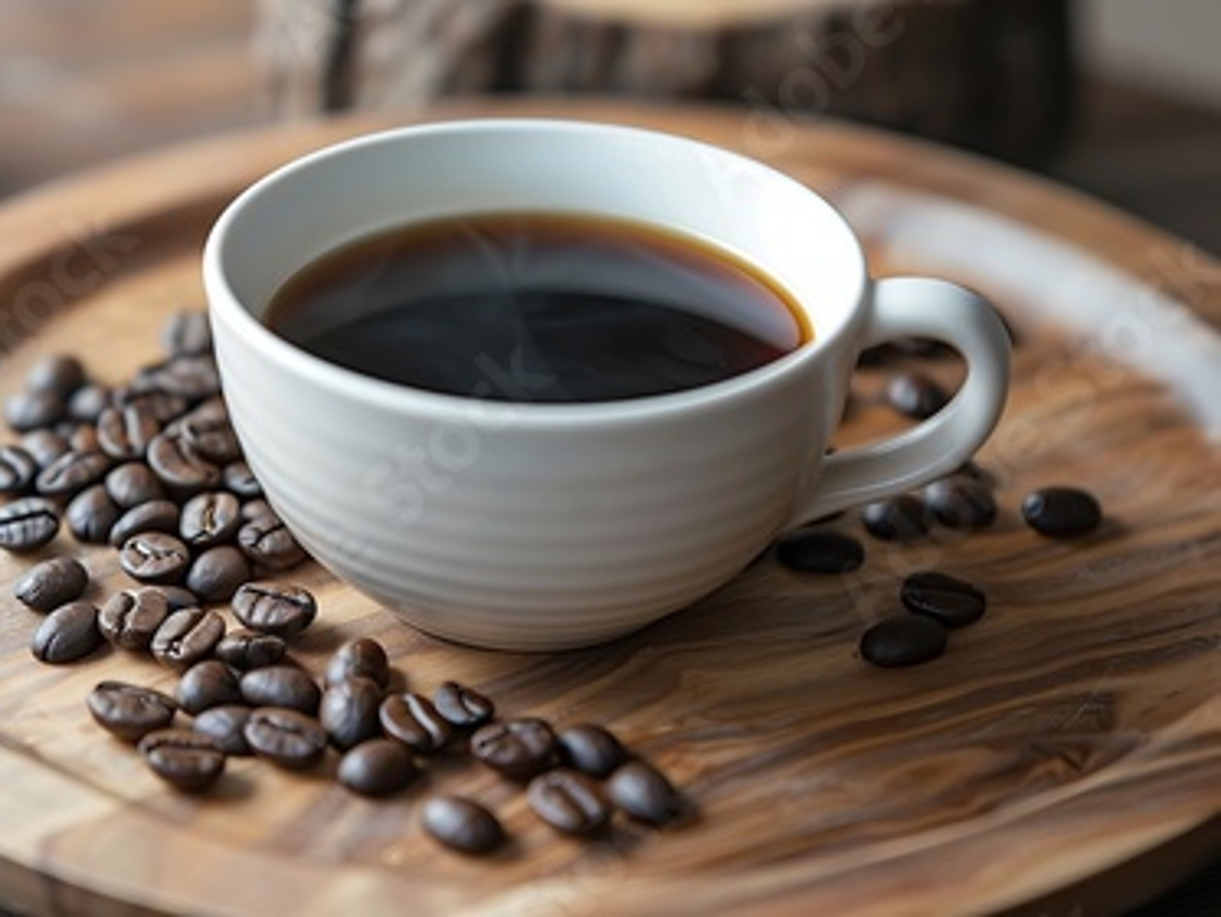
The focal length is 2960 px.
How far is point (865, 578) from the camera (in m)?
0.465
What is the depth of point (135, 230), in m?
0.562
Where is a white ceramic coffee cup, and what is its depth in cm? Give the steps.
Pixel: (571, 466)
Edges: (224, 381), (1003, 401)
Size in pixels = sqrt((1003 - 224)^2 + (401 - 381)^2) = 779 px
True size ≈ 11.1 cm
Depth = focal length * true size / size in pixels = 2960 * 11.1 / 779 = 42.2 cm
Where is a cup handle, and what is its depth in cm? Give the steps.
Pixel: (941, 427)
Edges: (813, 519), (977, 296)
Size in pixels = sqrt((977 - 813)^2 + (519 - 296)^2) = 277 px
True size ≈ 4.1 cm
Depth = focal length * true size / size in pixels = 2960 * 4.1 / 277 = 43.8 cm
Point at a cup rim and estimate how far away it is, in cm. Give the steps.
Pixel: (453, 401)
Edges: (204, 276), (859, 309)
Size in pixels = sqrt((859 - 204)^2 + (309 - 276)^2) = 656 px
True size ≈ 9.3 cm
Depth = focal length * true size / size in pixels = 2960 * 9.3 / 656 = 42.0 cm
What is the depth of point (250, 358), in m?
0.420
